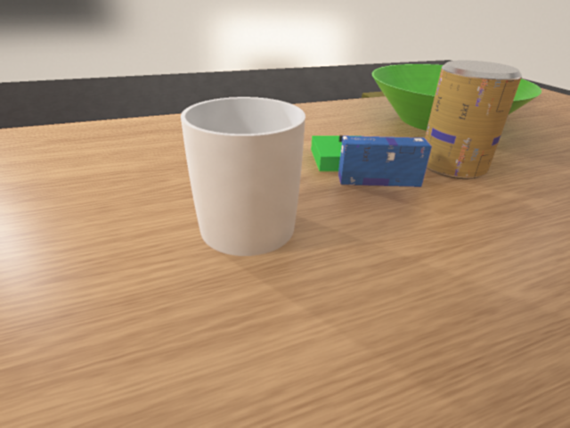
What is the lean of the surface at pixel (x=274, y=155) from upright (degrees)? 1
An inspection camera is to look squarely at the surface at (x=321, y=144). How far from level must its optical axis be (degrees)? 89
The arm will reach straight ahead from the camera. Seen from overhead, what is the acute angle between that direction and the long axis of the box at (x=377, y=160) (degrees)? 90
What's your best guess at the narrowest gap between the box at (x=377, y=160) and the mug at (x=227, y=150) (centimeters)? 8
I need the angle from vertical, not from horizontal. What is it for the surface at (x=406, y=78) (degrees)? 40
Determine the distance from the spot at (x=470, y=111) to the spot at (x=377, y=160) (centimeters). 10
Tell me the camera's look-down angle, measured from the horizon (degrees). 32
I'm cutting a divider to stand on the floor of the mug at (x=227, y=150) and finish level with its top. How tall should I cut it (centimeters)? 9
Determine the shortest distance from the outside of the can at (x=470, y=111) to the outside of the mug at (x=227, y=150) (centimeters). 18
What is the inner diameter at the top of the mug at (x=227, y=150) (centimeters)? 8
